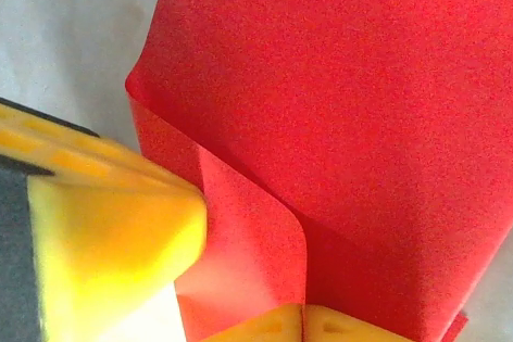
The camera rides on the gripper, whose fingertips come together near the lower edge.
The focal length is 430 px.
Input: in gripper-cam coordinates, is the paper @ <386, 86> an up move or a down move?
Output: up
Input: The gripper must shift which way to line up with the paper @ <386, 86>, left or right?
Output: right
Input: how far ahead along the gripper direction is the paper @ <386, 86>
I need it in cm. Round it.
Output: 1
